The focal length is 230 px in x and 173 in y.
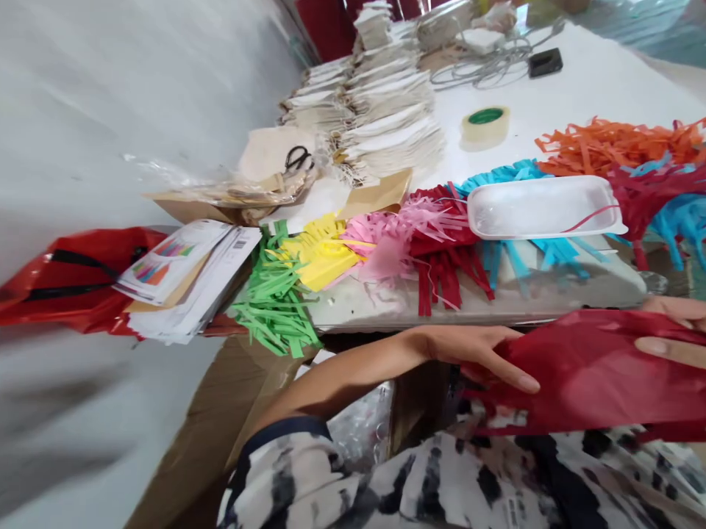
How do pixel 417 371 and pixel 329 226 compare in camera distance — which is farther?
pixel 329 226

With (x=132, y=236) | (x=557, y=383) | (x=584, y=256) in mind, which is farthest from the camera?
(x=132, y=236)

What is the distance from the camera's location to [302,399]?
0.281 m

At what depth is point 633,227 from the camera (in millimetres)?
251

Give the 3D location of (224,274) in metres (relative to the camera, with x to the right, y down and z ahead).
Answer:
(-0.285, 0.032, 0.596)

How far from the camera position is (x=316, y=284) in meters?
0.467

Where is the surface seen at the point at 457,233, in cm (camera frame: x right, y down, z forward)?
(18.5, -7.1, 37.9)

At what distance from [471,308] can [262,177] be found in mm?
869

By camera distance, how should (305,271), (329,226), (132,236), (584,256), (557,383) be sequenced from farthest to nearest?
(132,236), (329,226), (305,271), (584,256), (557,383)

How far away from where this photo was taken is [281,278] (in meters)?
0.503

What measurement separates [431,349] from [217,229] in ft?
2.040

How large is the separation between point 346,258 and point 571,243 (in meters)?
0.391

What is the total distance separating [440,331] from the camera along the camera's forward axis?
0.257 metres

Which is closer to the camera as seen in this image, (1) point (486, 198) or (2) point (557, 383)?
(2) point (557, 383)

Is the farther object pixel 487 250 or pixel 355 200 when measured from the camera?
pixel 355 200

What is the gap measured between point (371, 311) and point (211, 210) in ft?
1.747

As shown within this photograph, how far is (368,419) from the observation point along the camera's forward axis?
2.370ft

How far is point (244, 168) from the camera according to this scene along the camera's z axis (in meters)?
0.886

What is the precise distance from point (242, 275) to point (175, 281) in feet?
0.424

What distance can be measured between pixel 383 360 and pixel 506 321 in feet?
0.661

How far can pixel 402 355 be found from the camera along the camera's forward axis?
0.281 metres

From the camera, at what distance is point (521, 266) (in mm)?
333

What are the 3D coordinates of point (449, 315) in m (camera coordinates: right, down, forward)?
(0.158, 0.111, 0.353)
